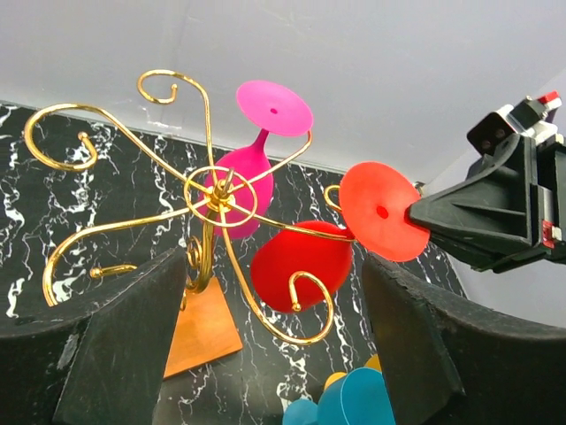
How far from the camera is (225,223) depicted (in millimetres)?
245

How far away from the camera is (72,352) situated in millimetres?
68

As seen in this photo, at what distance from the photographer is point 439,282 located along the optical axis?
0.81 metres

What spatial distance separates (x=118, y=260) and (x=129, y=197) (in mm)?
126

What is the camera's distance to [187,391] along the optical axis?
0.46 meters

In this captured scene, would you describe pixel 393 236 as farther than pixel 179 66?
No

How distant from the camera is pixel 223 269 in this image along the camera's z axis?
593 millimetres

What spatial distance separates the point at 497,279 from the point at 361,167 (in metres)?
0.76

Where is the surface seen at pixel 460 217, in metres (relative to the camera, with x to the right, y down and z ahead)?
(0.130, 0.002, 0.243)

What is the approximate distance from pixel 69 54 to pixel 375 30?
54.7 centimetres

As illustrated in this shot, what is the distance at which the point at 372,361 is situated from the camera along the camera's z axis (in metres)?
0.46

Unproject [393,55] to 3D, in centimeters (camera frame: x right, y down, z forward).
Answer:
(23.6, -32.1, 69.2)

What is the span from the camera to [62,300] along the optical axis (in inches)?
18.16

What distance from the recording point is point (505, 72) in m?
0.76

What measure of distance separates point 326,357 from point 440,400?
540mm

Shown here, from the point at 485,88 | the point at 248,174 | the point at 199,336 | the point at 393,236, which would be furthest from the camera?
the point at 485,88

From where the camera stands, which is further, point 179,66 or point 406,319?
point 179,66

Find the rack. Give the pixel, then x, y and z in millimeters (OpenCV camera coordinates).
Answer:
[217,199], at (-43, -11, 253)
